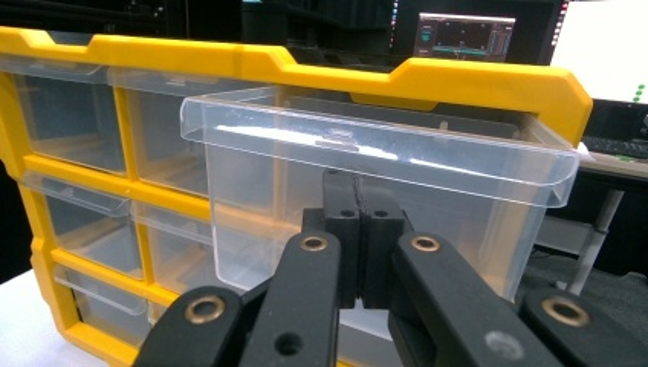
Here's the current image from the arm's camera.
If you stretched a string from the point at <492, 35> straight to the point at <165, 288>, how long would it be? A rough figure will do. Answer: Approx. 144 cm
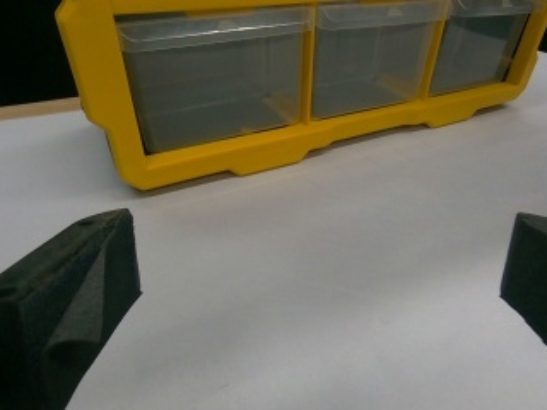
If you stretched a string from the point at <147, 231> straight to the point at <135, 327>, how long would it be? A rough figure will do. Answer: Approx. 7 cm
